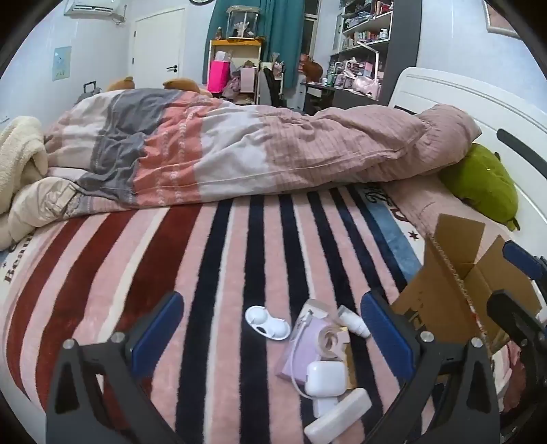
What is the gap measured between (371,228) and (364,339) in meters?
0.274

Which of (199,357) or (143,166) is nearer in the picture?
(199,357)

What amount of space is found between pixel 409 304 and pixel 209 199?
0.424 m

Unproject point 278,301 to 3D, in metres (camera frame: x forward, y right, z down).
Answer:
(0.288, 0.010, 0.100)

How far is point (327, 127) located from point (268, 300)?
42.7 cm

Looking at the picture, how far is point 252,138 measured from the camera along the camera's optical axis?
0.448 m

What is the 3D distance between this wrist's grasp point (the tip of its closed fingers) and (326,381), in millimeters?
144

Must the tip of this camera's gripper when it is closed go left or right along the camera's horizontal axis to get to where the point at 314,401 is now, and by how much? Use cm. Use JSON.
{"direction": "right", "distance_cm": 4.8}

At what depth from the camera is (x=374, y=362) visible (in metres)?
0.218

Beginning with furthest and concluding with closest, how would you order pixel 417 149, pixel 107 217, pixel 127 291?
1. pixel 417 149
2. pixel 107 217
3. pixel 127 291

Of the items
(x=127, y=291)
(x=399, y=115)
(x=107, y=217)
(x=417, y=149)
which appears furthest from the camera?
(x=417, y=149)

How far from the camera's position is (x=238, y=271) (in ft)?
1.049

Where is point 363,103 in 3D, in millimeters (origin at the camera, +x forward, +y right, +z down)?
(1140, 622, -871)

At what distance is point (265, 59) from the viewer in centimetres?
197.1

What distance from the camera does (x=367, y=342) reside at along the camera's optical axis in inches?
9.55

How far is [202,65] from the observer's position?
2026 millimetres

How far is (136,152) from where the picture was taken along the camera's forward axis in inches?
15.25

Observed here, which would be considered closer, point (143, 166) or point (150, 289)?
point (150, 289)

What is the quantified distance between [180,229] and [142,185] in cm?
15.2

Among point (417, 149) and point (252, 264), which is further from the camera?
point (417, 149)

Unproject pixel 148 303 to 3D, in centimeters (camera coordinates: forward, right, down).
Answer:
(24.8, -17.5, 10.3)

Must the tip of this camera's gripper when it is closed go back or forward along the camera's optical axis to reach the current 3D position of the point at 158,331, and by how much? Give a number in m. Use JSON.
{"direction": "back", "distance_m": 0.056}

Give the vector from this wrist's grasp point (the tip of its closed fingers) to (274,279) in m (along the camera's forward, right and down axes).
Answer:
(0.186, 0.003, 0.039)

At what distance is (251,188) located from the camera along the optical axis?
17.50 inches

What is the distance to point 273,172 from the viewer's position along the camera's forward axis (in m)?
0.442

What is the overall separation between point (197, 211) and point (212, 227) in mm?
65

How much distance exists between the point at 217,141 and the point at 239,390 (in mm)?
466
